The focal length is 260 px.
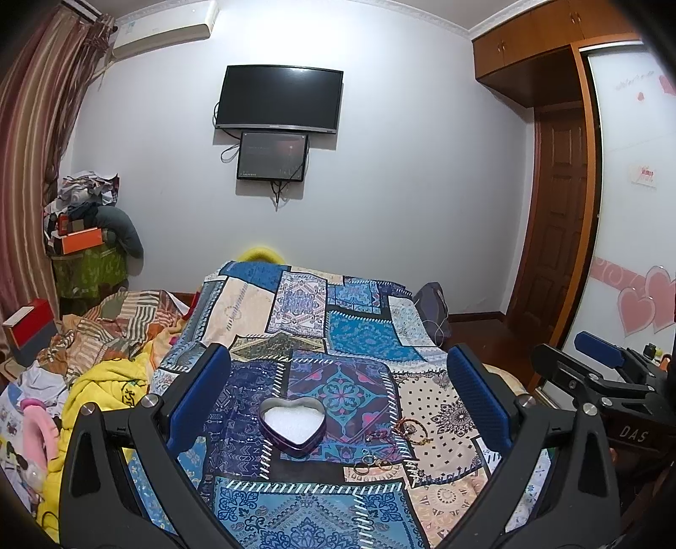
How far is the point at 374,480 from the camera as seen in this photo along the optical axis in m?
0.261

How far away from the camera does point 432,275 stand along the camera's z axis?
1.863 m

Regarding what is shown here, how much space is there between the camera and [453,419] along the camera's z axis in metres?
0.371

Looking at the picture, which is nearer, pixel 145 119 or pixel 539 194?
pixel 145 119

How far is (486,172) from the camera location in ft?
5.526

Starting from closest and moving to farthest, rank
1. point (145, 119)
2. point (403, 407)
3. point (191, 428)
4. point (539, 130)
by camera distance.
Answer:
point (191, 428)
point (403, 407)
point (145, 119)
point (539, 130)

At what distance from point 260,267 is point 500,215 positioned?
1.906 metres

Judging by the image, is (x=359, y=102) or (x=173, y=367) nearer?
(x=173, y=367)

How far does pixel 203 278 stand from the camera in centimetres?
155.7

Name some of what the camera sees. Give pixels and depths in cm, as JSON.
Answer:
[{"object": "purple heart-shaped tin", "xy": [293, 427], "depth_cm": 31.9}, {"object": "TV", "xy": [277, 99], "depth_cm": 124.0}, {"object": "patchwork bedspread", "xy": [363, 334], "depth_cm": 77.7}]

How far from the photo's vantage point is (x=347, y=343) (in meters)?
0.681

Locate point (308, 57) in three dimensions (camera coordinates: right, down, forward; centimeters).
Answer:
(-20.0, -137.6, 123.5)

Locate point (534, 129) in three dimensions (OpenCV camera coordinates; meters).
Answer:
(1.728, -1.267, 1.548)

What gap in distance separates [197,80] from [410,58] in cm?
145.9

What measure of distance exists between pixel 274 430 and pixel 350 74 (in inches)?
71.25

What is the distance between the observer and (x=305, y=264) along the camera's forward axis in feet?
5.464

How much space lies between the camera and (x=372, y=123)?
1.450 m

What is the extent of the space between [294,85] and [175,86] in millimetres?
827
